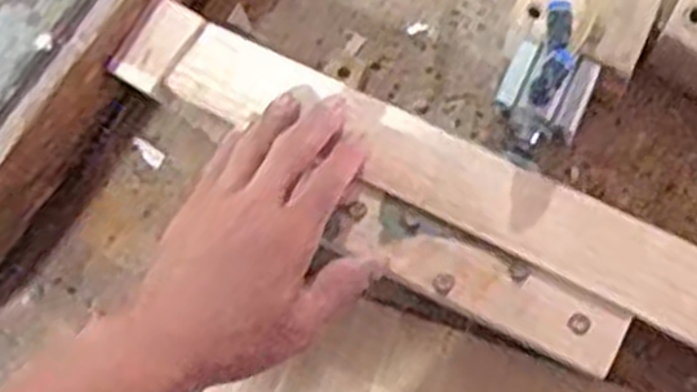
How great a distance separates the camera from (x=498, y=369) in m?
0.629

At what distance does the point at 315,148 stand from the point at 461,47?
0.466 ft

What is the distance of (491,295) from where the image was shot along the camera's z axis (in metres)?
0.595

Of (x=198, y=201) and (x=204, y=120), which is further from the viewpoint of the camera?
(x=204, y=120)

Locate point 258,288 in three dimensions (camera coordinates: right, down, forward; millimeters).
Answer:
(-47, 49, 539)

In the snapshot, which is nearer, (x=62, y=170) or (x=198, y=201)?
(x=198, y=201)

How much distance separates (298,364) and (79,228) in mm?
173

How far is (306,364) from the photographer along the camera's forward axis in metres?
0.636

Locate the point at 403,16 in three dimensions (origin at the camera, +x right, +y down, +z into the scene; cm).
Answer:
(3.7, -12.2, 67.5)

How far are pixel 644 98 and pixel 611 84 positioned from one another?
24mm

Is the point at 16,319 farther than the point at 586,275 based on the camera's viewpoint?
Yes

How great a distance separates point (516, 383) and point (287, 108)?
0.735 feet

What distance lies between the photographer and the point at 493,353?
62.8 cm

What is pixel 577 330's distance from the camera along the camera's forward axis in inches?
23.13

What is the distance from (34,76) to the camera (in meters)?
0.604

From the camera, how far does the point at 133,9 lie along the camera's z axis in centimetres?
62.5

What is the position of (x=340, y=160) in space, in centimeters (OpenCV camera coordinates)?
(-0.4, -2.1, 58.8)

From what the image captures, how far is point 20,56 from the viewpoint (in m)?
0.603

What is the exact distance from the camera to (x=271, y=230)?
557 millimetres

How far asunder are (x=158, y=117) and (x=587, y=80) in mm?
284

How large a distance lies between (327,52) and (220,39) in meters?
0.077
